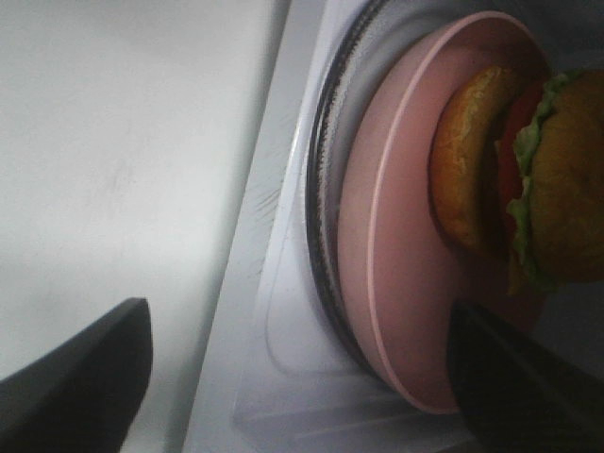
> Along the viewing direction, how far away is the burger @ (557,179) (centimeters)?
~22.3 centimetres
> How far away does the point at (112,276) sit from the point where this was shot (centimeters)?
~20.0 centimetres
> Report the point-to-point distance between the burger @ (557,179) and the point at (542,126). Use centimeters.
~2.9 centimetres
